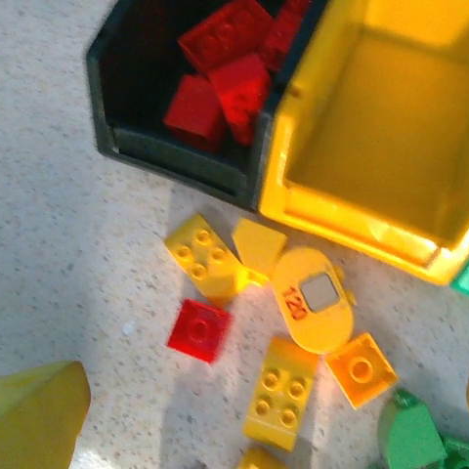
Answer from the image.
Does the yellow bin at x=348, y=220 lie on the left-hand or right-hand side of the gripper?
right

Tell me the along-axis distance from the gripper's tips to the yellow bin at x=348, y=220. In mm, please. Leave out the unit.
136

